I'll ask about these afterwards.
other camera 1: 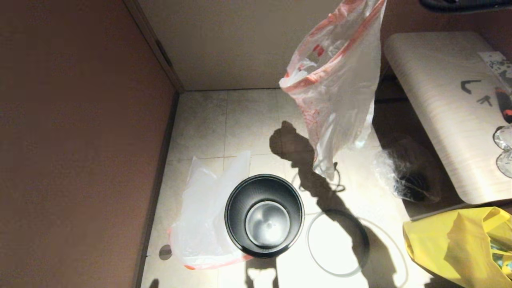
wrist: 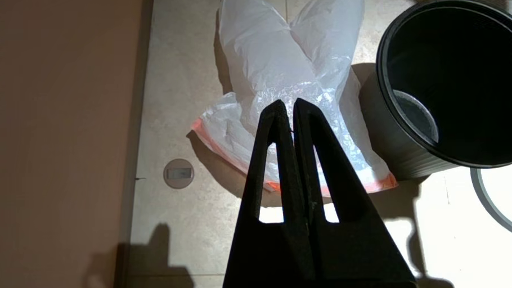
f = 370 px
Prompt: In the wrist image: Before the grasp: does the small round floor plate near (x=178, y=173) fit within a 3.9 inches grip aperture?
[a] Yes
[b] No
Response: [a] Yes

